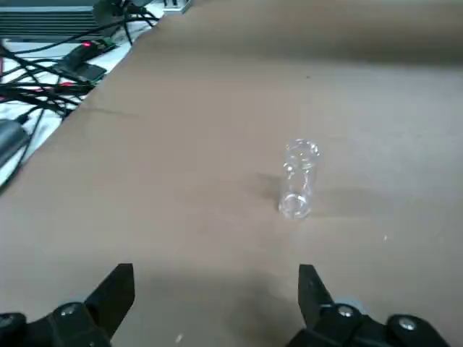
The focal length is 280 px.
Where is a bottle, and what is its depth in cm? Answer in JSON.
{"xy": [302, 155], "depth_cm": 24.2}
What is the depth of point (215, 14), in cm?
53.2
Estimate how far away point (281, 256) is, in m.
0.223
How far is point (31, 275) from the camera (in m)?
0.235
